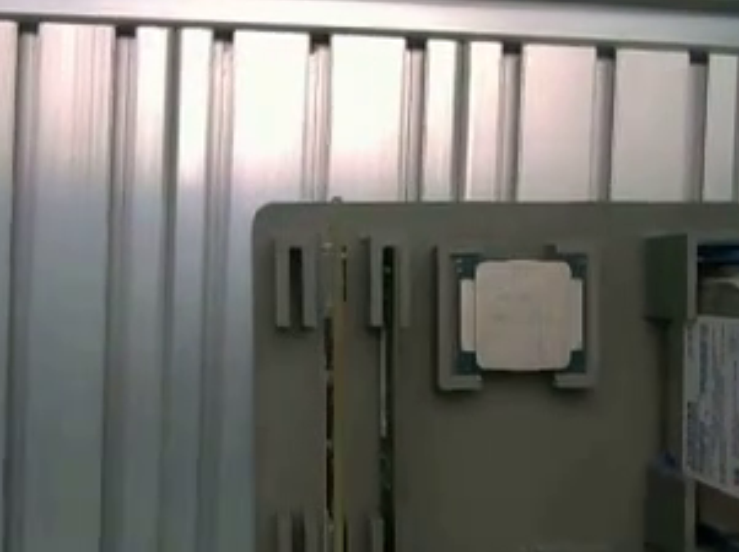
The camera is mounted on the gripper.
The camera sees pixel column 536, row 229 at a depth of 39.8 centimeters.
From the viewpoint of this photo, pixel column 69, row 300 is 38.6 centimeters away.
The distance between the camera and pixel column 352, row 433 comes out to 38.7 centimeters.
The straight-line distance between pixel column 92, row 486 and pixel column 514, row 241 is 19.8 centimeters.
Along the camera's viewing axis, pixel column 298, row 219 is 38.8 centimeters out.
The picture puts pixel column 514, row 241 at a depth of 39.6 centimeters.
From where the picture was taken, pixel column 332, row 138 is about 40.0 centimeters away.
